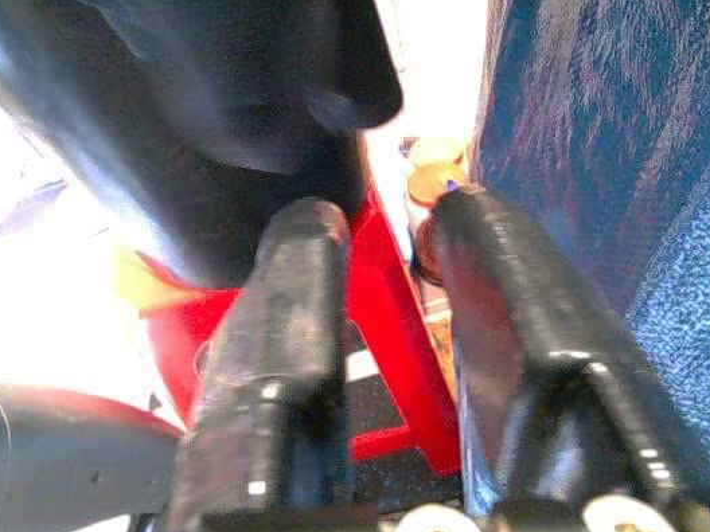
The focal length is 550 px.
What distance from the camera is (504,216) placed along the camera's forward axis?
0.077 m

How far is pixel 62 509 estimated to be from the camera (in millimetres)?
280

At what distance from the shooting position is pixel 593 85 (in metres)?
0.238

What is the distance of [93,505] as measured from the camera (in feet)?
0.974

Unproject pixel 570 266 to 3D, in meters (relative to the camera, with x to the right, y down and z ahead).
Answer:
(0.027, 0.000, 0.069)

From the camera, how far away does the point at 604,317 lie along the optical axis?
0.207 feet

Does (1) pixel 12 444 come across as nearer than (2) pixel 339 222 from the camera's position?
No

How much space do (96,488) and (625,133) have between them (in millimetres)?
307

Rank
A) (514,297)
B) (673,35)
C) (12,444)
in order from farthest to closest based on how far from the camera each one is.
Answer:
(12,444) > (673,35) > (514,297)

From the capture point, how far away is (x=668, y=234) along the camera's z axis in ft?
0.598

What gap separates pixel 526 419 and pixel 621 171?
0.181 m

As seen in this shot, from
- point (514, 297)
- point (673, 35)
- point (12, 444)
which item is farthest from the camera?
point (12, 444)

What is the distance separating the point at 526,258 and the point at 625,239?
0.168 metres

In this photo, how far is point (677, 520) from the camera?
65 mm

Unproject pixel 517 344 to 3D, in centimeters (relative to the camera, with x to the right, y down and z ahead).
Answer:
(1.8, 0.9, 6.1)

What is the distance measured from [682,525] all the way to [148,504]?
0.326 metres

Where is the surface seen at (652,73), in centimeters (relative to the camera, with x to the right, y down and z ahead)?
(10.2, -6.6, 18.5)

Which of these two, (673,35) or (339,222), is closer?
(339,222)

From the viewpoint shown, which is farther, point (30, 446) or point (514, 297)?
point (30, 446)

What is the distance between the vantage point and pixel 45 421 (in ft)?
0.905

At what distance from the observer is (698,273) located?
170 millimetres

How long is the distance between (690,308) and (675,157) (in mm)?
49
